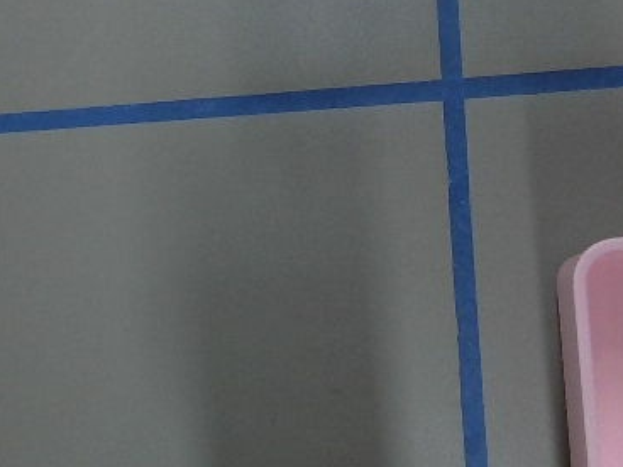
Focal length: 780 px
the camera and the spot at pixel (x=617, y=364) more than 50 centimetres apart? no
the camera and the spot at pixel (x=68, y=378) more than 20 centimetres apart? yes
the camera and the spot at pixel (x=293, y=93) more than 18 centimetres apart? yes
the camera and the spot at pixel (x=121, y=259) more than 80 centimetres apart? no
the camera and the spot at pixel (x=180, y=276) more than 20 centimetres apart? yes
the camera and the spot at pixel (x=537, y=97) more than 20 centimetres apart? yes
